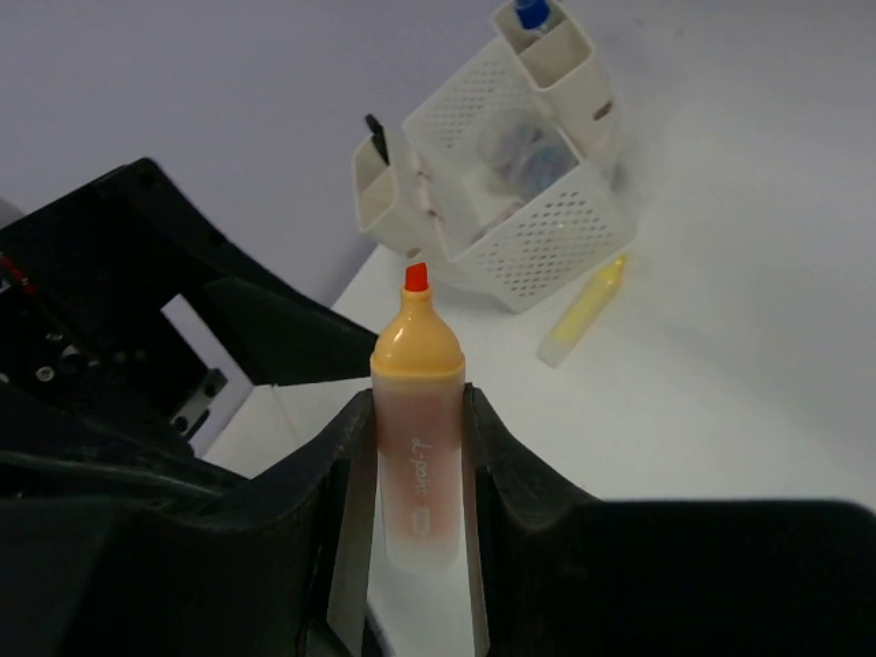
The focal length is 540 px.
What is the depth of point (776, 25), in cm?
42.4
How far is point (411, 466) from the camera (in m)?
0.145
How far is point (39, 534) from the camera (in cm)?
3.3
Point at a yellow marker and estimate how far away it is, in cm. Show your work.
Pixel: (582, 312)
Edge pixels: (544, 361), (626, 258)
Size in pixels = √((626 - 544)² + (361 - 258)²) = 132 px
Actual size ≈ 10.3 cm
Distance from the camera = focal length · actual size / size in pixels = 540 · 10.3 / 132 = 42.1 cm
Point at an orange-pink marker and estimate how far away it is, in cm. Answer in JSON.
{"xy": [418, 453], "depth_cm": 14.3}
